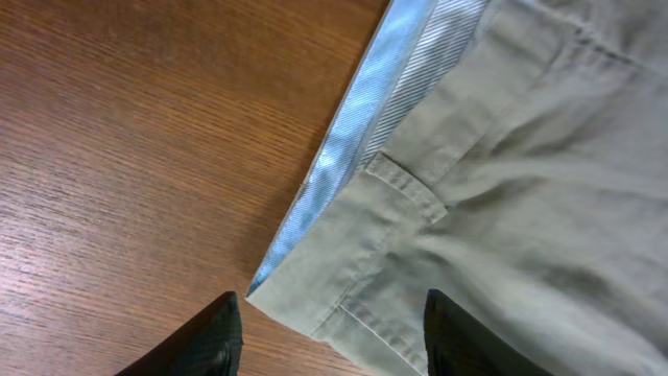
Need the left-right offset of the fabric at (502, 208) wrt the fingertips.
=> Right: 9.1 cm.
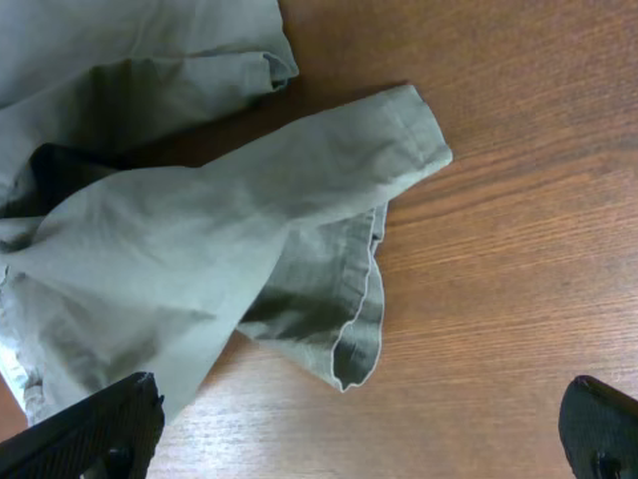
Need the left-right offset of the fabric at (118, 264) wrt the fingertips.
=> Left: 13.8 cm.
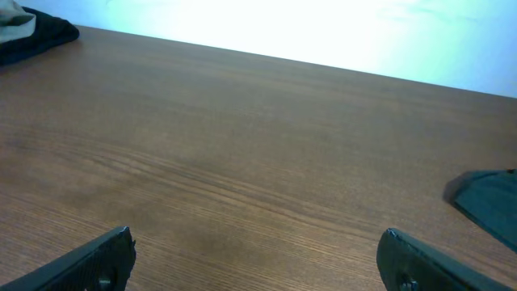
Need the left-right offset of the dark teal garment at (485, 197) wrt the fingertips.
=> Right: 25.4 cm.
